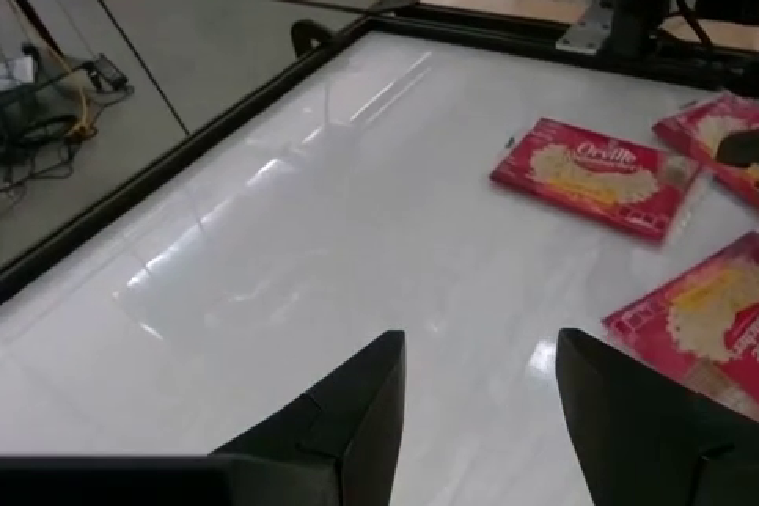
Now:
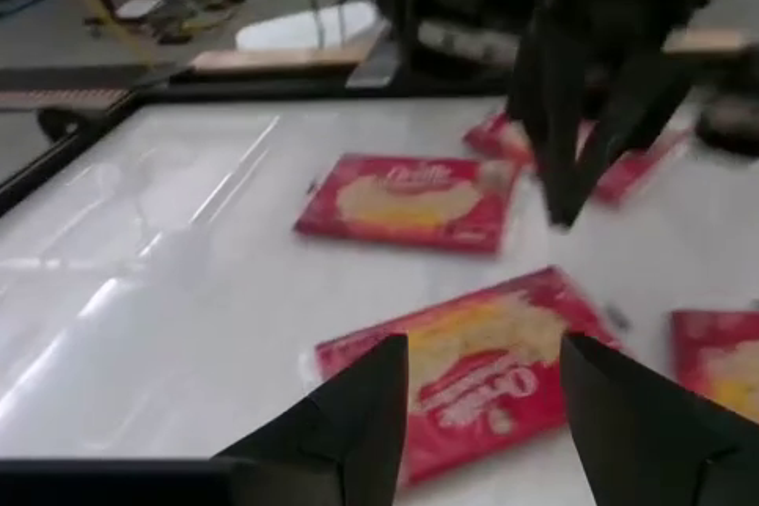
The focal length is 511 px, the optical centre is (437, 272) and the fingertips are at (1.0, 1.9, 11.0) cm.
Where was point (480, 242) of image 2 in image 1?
[649, 230]
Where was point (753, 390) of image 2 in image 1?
out of view
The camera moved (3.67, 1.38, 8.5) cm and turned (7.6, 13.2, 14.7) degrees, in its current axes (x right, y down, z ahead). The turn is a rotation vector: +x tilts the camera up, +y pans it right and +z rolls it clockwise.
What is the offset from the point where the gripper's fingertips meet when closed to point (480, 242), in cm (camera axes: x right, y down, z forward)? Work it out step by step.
Same point in image 1: (649, 230)
Lens distortion: small
Without the rotation = (649, 230) rotated by (-7.6, -13.2, -14.7) degrees = (513, 264)
Shift in x = 513 - 480 = 33 px
Pixels from centre = 513 - 437 = 76 px
Depth = (focal length · move right - pixels from centre · move ahead) / shift = (511 · 3.67 - 76 · 8.5) / 33 = (1875.37 - 646) / 33 = 1229.37 / 33 = 37.3 cm
Right of the camera = (x - centre x) · depth / focal length = (480 - 437) · 37.3 / 511 = 3.1 cm
Down from the camera = (y - centre y) · depth / focal length = (242 - 272) · 37.3 / 511 = -2.2 cm
Offset = (right, down, depth) - fingertips = (3.1, -2.2, 37.3) - (1.0, 1.9, 11.0) = (2.1, -4.1, 26.3) cm
Between the fingers? no
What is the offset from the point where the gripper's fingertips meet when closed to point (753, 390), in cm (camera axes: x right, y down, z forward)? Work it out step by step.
Same point in image 1: out of view, so can't triangulate
Depth ≈ 25.1 cm
Right of the camera ≈ 15.7 cm
Down from the camera ≈ 5.9 cm
Offset = (right, down, depth) - fingertips = (15.7, 5.9, 25.1) - (1.0, 1.9, 11.0) = (14.7, 4.0, 14.1) cm
Between the fingers? no
